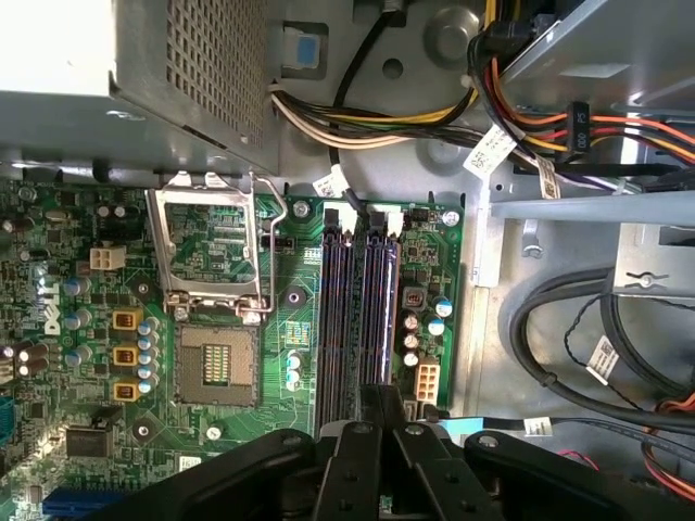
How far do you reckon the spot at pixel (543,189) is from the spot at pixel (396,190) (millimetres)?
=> 71 millimetres
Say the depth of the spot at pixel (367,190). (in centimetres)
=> 21.5 centimetres
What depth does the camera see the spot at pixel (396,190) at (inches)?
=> 8.5 inches
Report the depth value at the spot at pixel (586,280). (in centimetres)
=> 21.6 centimetres
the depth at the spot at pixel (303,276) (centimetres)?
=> 21.1 centimetres
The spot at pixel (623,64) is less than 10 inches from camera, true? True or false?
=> True
